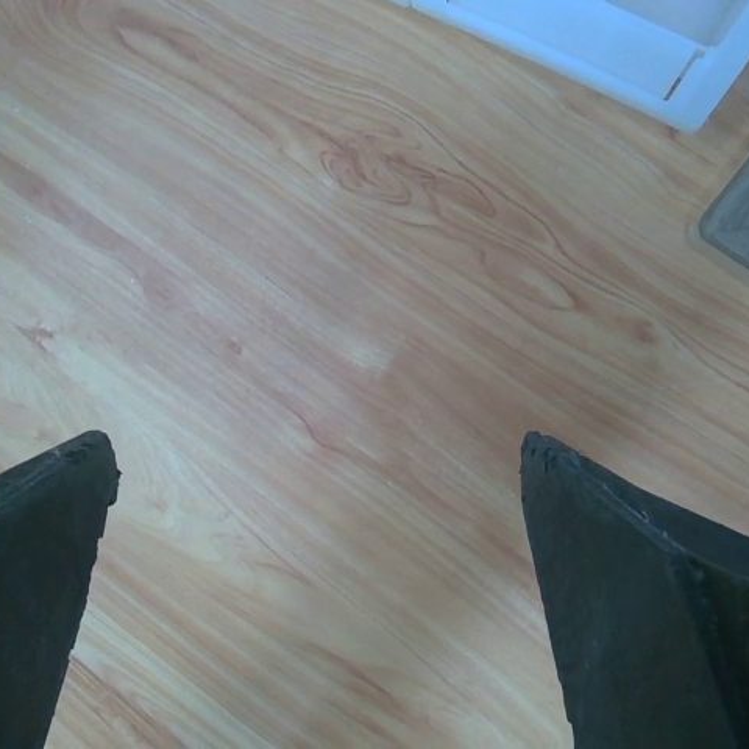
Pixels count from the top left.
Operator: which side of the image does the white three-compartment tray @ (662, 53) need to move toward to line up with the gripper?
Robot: left
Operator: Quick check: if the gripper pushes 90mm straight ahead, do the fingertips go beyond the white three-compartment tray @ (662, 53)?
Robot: no
